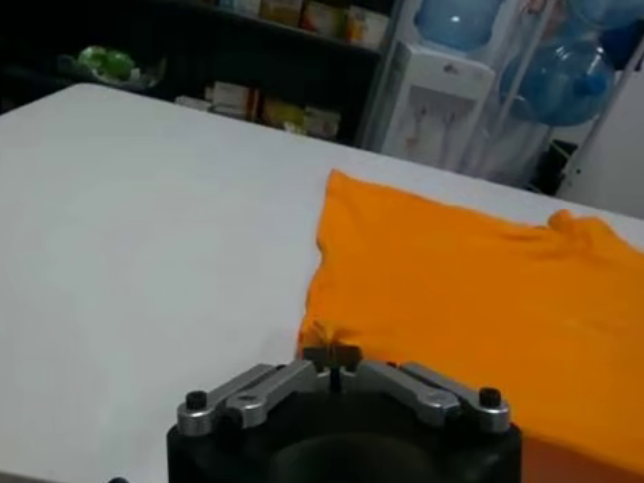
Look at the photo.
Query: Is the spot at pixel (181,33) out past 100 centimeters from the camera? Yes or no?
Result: Yes
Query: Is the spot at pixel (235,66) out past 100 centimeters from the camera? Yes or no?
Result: Yes
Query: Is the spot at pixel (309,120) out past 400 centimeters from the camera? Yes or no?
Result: No
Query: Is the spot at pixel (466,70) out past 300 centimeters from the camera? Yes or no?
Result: No
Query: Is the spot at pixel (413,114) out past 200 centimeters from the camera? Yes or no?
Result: No
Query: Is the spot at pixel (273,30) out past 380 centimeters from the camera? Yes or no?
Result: No
